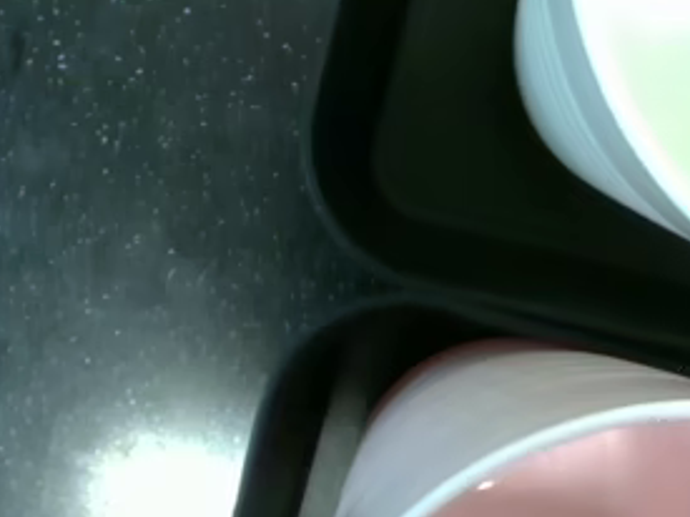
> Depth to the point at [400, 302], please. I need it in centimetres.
15.5 cm.
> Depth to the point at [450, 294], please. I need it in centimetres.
15.2 cm.
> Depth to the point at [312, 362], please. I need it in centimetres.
15.8 cm.
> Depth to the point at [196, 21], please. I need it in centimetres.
15.9 cm.
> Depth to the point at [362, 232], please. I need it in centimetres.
15.6 cm.
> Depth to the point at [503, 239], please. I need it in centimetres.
15.9 cm.
